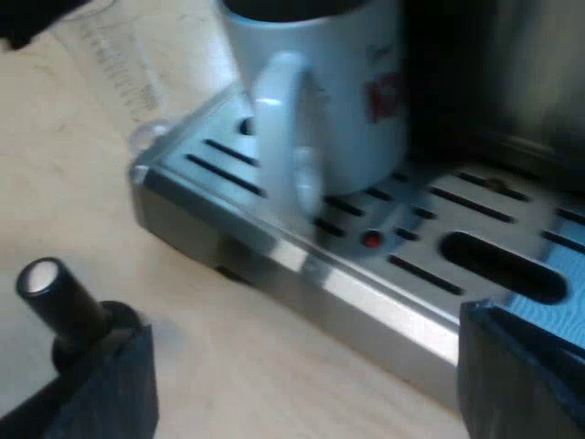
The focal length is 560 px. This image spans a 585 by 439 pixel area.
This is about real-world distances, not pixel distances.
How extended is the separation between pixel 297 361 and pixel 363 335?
0.05 meters

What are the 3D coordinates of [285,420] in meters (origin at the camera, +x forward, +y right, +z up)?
(0.269, -0.007, -0.091)

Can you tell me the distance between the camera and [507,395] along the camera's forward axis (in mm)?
93

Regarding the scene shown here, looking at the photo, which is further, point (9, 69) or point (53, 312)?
point (9, 69)

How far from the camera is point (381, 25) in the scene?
0.739ft

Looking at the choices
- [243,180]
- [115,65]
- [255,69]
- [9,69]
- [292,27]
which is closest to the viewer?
[292,27]

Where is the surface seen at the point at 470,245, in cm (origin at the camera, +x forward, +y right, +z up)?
(25.6, 7.7, -0.7)

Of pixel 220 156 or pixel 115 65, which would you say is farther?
pixel 115 65

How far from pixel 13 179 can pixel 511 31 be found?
0.36 metres

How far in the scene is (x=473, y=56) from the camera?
10.71 inches

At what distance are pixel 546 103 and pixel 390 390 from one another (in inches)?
6.09

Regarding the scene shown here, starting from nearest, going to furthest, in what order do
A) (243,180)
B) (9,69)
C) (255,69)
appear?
(255,69), (243,180), (9,69)

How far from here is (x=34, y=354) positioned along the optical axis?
317 mm

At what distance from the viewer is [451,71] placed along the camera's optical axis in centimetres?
28.6

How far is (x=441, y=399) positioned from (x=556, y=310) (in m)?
0.06

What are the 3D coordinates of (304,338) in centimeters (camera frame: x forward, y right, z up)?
(29.7, 0.2, -5.8)

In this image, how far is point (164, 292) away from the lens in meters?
0.33

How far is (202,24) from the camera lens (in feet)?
1.78

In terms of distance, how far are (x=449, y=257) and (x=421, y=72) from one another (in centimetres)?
10.6

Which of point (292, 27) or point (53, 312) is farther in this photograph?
point (53, 312)

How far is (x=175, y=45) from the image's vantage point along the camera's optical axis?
1.718 ft

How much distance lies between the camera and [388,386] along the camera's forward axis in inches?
10.70

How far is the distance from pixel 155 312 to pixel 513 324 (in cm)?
25.4
